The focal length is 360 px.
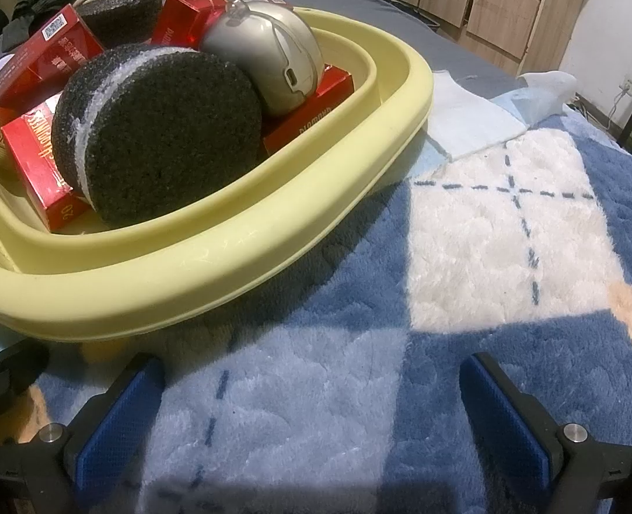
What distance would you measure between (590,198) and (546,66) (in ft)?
6.157

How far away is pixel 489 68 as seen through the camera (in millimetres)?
272

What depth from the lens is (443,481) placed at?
91 millimetres

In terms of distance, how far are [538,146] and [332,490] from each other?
213 millimetres

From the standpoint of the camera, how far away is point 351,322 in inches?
4.92

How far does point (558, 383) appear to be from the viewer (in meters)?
0.106

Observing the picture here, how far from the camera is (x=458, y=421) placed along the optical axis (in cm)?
10.3

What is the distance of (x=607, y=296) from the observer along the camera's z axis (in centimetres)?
12.6

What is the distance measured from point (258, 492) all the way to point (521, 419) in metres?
0.075

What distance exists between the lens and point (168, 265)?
0.083 m

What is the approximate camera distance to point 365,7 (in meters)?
0.350

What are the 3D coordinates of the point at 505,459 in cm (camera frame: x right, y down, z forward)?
(5.2, 5.5, 7.9)

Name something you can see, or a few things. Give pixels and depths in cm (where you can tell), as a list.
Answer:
- blue-and-white plaid blanket (512, 235): 14.9 cm
- silver case (266, 48)
- black foam disc (167, 148)

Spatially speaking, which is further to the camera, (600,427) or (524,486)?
(600,427)

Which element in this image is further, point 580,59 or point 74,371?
point 580,59

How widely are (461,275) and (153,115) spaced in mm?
130

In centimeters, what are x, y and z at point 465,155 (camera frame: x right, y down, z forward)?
(8.1, -5.5, 18.1)

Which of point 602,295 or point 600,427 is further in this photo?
point 602,295
